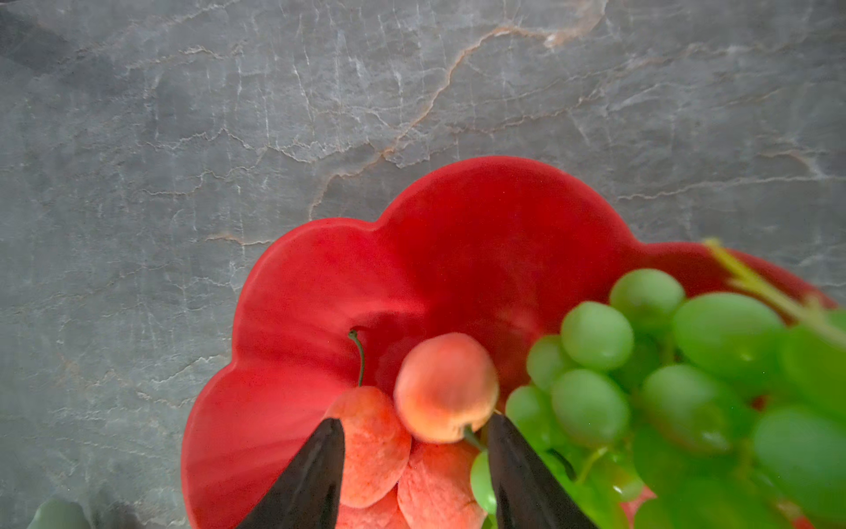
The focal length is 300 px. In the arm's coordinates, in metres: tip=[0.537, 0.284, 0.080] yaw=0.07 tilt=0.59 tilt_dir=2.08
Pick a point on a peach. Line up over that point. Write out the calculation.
Peach: pixel (377, 437)
Spot straight below the gripper: (432, 405)
Offset right in the image ~ -0.021 m
Offset up in the image ~ -0.012 m
Image right, in the arm's axes = (cos(yaw), sin(yaw)) = (cos(0.07), sin(0.07)) = (0.998, 0.070)
Image up, in the arm's axes = (-sin(yaw), cos(yaw)) = (-0.070, 0.998)
Move = offset right * image right + offset up * image up = -0.021 * (0.998, 0.070) + (-0.012) * (-0.070, 0.998) = (-0.020, -0.013) m
Target = tip + move = (0.537, 0.284) + (-0.020, -0.013) = (0.517, 0.271) m
Length of the move = sqrt((-0.020)**2 + (-0.013)**2) = 0.024 m
Already lined up (within 0.02 m)? 0.024 >= 0.02, so no
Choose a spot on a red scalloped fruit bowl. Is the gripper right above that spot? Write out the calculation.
Red scalloped fruit bowl: pixel (498, 243)
Spot straight below the gripper: (432, 405)
Offset right in the image ~ 0.025 m
Offset up in the image ~ 0.060 m
Image right, in the arm's axes = (cos(yaw), sin(yaw)) = (cos(0.07), sin(0.07)) = (0.998, 0.070)
Image up, in the arm's axes = (-sin(yaw), cos(yaw)) = (-0.070, 0.998)
Move = offset right * image right + offset up * image up = 0.025 * (0.998, 0.070) + 0.060 * (-0.070, 0.998) = (0.021, 0.062) m
Target = tip + move = (0.537, 0.284) + (0.021, 0.062) = (0.558, 0.346) m
Length of the move = sqrt(0.021**2 + 0.062**2) = 0.065 m
Lined up (within 0.02 m)? 0.065 >= 0.02, so no
